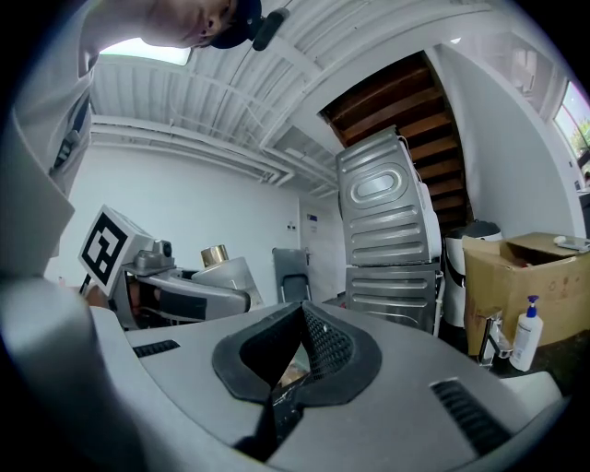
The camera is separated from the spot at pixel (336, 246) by 319 centimetres.
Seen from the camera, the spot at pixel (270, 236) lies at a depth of 210 centimetres.
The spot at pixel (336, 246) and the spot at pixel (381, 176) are 259 centimetres apart.
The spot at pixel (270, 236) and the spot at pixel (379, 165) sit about 172 centimetres from each other.
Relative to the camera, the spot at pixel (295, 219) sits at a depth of 251 centimetres.
